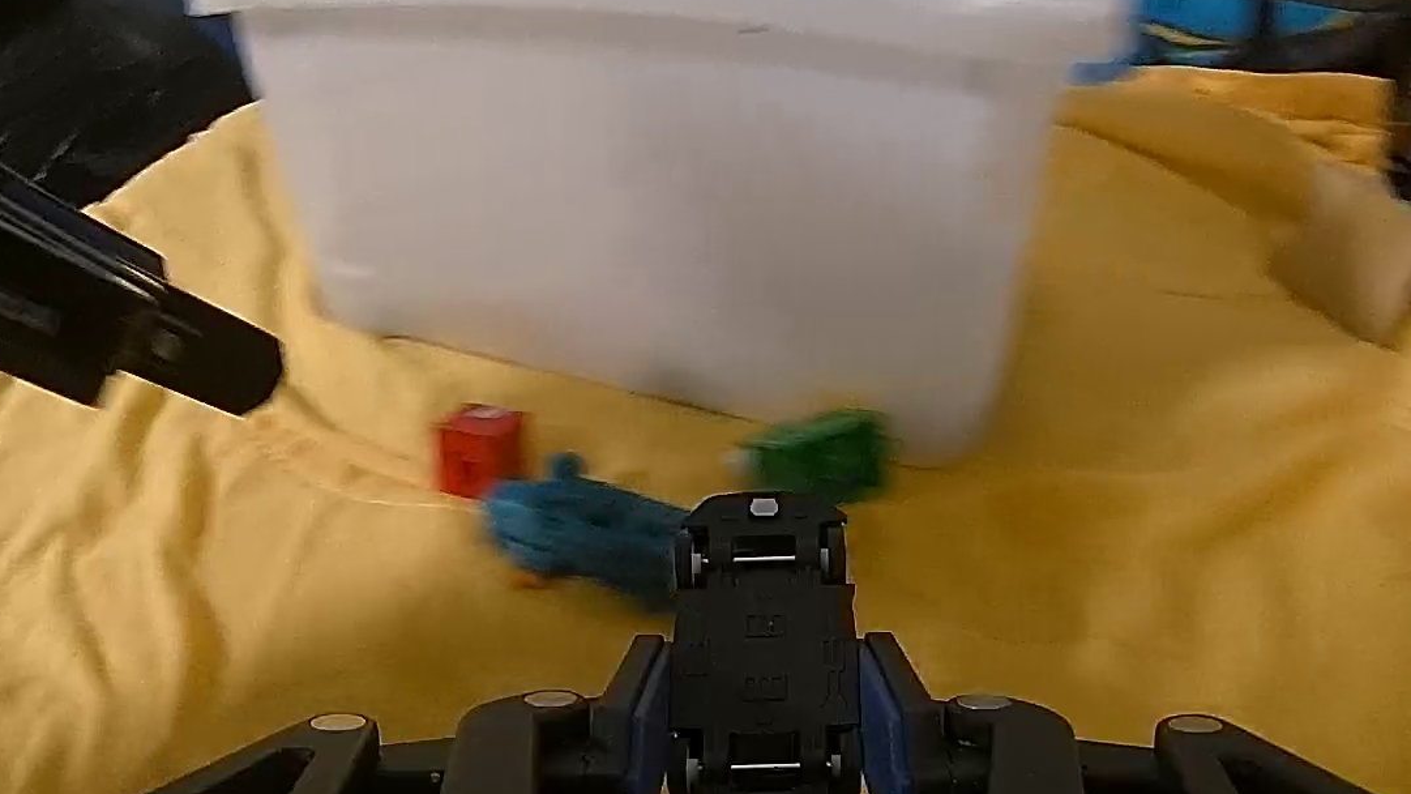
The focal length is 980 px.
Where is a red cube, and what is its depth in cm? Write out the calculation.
Location: (480, 442)
Opposite edges: (479, 497), (482, 405)
Span in pixels = √((482 − 479)² + (497 − 405)²) = 92 px
Real span ≈ 2.5 cm
Depth = focal length × real span / span in pixels = 980 × 2.5 / 92 = 26.6 cm
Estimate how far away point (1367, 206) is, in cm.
32.7
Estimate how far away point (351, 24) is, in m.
0.236
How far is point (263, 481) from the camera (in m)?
0.265
